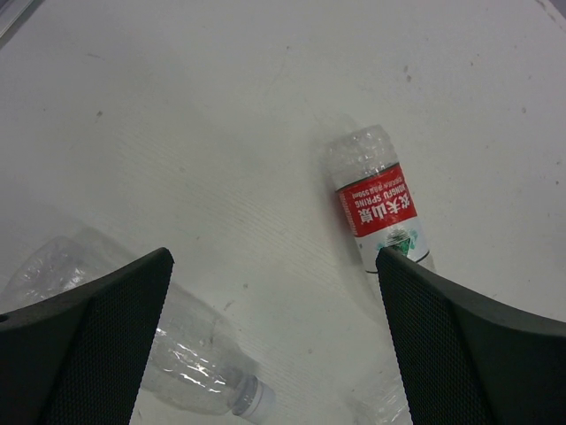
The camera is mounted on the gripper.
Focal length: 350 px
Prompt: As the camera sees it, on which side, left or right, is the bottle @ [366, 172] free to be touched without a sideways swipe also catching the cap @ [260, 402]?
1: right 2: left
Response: 1

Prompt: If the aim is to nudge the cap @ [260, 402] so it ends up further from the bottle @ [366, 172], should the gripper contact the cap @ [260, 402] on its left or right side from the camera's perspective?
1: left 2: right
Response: 2

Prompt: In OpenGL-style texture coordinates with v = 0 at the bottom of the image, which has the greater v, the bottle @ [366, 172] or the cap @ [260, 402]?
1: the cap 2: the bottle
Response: 2

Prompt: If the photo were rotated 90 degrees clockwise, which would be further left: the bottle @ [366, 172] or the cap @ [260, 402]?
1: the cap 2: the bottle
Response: 1

